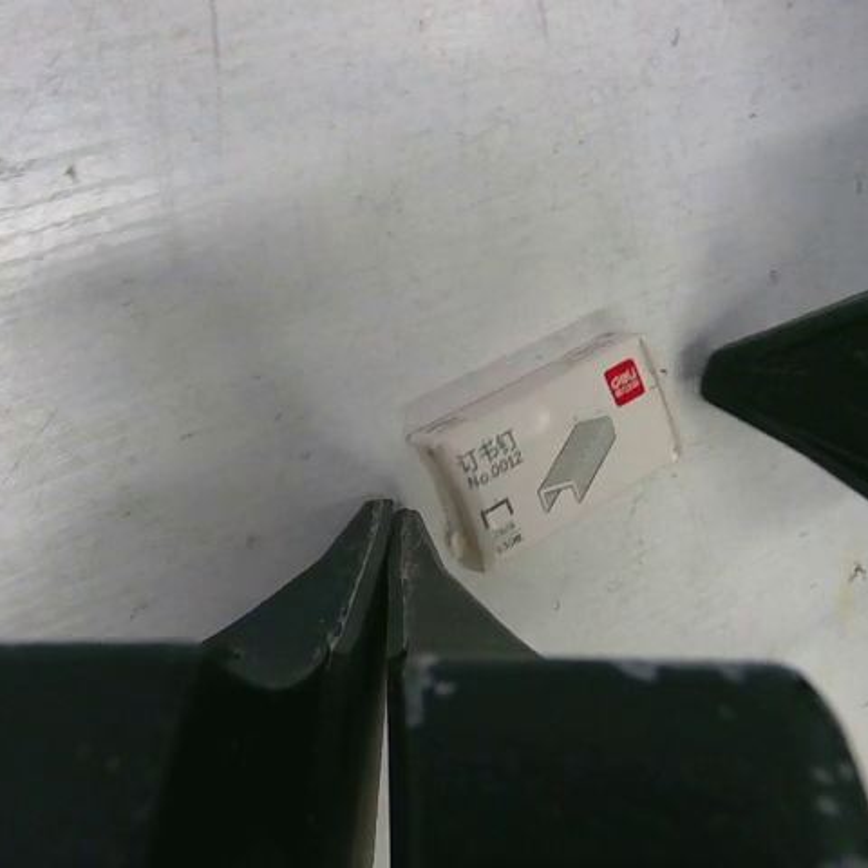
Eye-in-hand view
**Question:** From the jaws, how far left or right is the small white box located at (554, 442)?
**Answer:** right by 3.3 centimeters

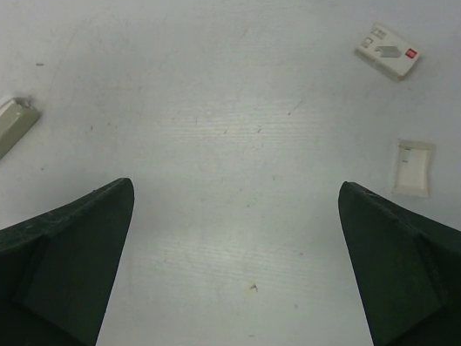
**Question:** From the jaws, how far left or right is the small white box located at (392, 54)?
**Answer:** right by 14.4 centimeters

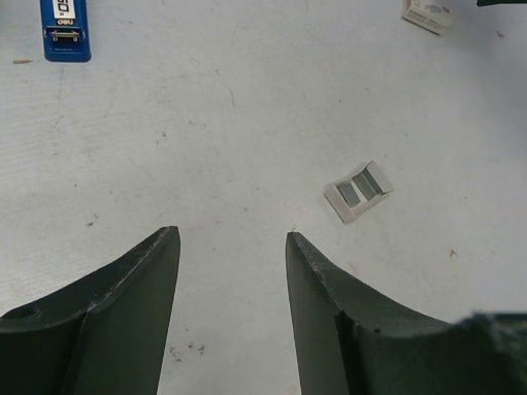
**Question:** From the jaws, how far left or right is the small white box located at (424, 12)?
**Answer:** right by 19.2 centimeters

